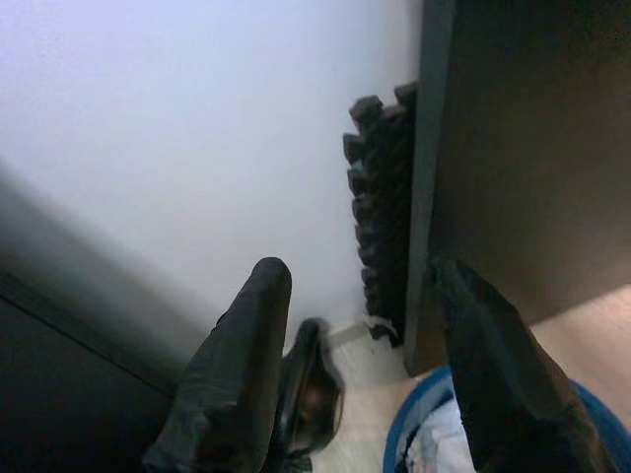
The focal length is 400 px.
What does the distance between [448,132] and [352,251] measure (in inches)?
13.55

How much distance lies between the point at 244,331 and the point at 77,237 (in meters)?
0.45

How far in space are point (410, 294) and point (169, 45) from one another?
0.41m

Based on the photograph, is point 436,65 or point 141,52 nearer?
point 436,65

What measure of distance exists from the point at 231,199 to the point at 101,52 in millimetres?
198

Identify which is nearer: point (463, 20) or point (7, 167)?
point (463, 20)

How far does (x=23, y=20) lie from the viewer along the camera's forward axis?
0.929 feet

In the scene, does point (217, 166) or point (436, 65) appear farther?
point (217, 166)

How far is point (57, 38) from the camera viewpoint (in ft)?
0.97

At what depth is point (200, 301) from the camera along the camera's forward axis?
1.965ft

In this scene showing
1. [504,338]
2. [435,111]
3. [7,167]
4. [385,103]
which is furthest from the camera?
[385,103]

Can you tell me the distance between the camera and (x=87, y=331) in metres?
0.43

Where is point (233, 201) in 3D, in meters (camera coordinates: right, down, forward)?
(-0.100, -0.040, 0.471)

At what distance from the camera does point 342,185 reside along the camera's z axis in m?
0.51

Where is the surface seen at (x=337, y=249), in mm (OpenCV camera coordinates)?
(28, 21, 614)

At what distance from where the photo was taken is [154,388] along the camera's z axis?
0.52 meters

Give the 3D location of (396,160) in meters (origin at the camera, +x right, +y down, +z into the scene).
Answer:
(0.089, -0.086, 0.459)

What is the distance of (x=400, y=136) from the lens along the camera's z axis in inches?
17.27

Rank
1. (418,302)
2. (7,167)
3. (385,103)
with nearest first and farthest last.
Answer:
(7,167), (385,103), (418,302)

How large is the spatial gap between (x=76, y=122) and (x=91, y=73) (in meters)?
0.05

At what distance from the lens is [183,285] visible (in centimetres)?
55.9

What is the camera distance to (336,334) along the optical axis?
2.751ft

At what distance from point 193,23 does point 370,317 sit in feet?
1.97
